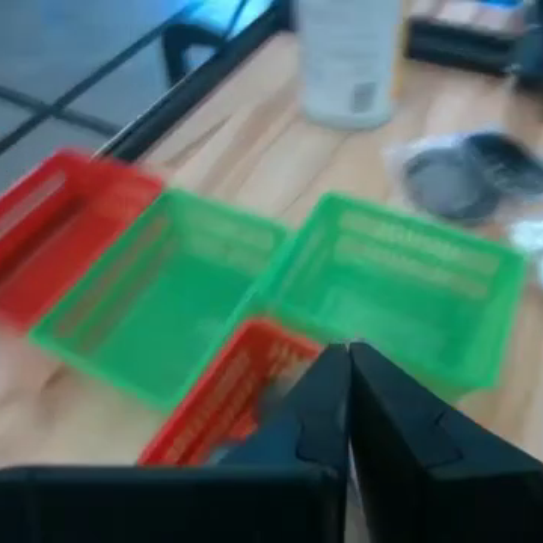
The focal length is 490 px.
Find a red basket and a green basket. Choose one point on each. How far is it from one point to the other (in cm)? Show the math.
Red basket: pixel (9, 263), depth ≈ 38.8 cm
Green basket: pixel (385, 278), depth ≈ 38.7 cm
Offset across the image ≈ 30.0 cm
Depth offset = 38.8 - 38.7 = 0.1 cm
Distance = sqrt(offset across the image^2 + depth offset^2) = sqrt(30.0^2 + 0.1^2) = 30.0 cm
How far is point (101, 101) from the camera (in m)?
2.046
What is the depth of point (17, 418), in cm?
32.1
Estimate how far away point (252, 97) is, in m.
0.551
